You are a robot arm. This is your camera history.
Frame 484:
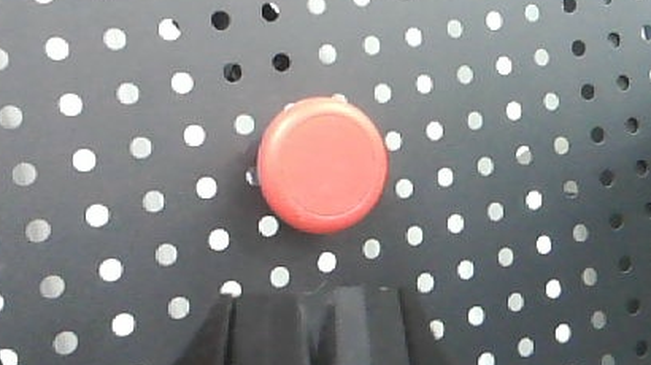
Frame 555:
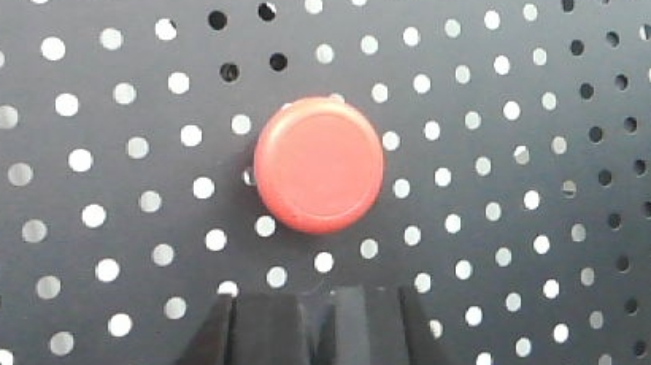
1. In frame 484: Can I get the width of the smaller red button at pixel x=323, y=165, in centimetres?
I'd say 3.9 cm.
